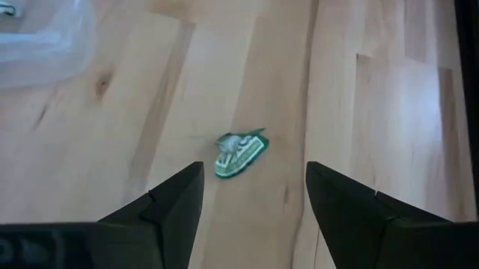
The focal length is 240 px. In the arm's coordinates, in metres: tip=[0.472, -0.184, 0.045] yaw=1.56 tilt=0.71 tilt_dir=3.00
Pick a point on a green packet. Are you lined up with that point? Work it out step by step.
Green packet: at (243, 146)
Where the gripper would land if lowered straight down: (246, 188)
Gap right in the picture ≈ -0.003 m
Gap up in the picture ≈ 0.024 m
Picture right, in the arm's axes = (cos(yaw), sin(yaw)) = (cos(1.56), sin(1.56)) = (0.011, 1.000)
Picture up, in the arm's axes = (-sin(yaw), cos(yaw)) = (-1.000, 0.011)
Move = gap right × picture right + gap up × picture up = -0.003 × (0.011, 1.000) + 0.024 × (-1.000, 0.011) = (-0.024, -0.003) m
Goal = tip + move = (0.472, -0.184) + (-0.024, -0.003) = (0.448, -0.187) m
Length of the move = √((-0.024)² + (-0.003)²) = 0.024 m
Lined up (within 0.02 m)? 0.024 ≥ 0.02, so no
